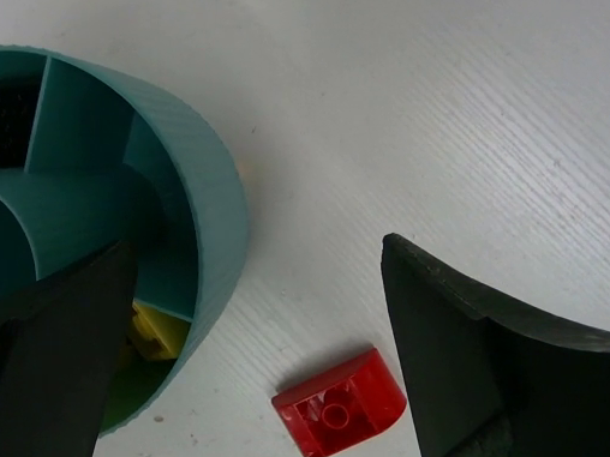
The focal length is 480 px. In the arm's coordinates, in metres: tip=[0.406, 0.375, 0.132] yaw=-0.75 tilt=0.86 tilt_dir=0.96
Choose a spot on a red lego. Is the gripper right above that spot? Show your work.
Red lego: at (351, 403)
Going straight down, the gripper lands at: (296, 218)
Error right in the image ≈ 0.027 m
Error up in the image ≈ -0.088 m
Image right, in the arm's axes = (cos(yaw), sin(yaw)) = (cos(-0.75), sin(-0.75)) = (0.732, -0.682)
Image up, in the arm's axes = (-sin(yaw), cos(yaw)) = (0.682, 0.732)
Move = error right * image right + error up * image up = 0.027 * (0.732, -0.682) + (-0.088) * (0.682, 0.732) = (-0.040, -0.083) m
Goal = tip + move = (0.406, 0.375) + (-0.040, -0.083) = (0.366, 0.292) m
Length of the move = sqrt((-0.040)^2 + (-0.083)^2) = 0.092 m
Lined up (within 0.02 m)? 0.092 >= 0.02, so no
